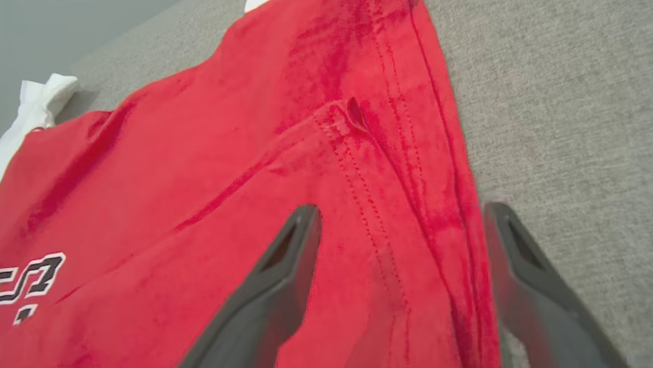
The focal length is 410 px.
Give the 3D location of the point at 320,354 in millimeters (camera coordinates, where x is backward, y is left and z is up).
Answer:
(-136, 2, -56)

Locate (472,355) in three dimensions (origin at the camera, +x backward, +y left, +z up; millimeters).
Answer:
(-111, -41, -49)

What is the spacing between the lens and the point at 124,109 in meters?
0.260

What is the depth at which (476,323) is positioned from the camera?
4.51 inches

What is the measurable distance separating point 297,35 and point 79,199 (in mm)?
167

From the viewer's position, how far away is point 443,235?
13.0 cm

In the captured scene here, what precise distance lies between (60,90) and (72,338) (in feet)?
0.652

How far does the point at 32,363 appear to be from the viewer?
192 millimetres

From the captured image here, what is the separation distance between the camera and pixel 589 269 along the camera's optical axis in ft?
0.349

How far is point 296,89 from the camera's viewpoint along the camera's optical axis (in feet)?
0.591

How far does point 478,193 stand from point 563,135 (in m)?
0.034

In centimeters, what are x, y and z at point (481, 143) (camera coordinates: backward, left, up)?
(-13.9, -5.4, 1.4)

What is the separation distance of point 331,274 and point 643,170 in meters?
0.104

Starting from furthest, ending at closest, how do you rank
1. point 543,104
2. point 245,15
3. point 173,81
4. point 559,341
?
point 173,81 > point 245,15 > point 543,104 > point 559,341

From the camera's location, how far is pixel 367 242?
0.462 feet

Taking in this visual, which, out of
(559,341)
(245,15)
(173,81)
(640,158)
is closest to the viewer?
(559,341)

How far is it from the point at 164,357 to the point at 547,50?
0.187 metres

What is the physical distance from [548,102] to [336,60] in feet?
0.290

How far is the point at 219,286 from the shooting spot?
16.9 cm

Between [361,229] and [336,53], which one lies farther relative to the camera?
[336,53]

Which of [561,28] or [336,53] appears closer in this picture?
[561,28]

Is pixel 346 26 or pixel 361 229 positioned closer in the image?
pixel 361 229

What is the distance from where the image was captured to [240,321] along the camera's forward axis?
0.076 meters
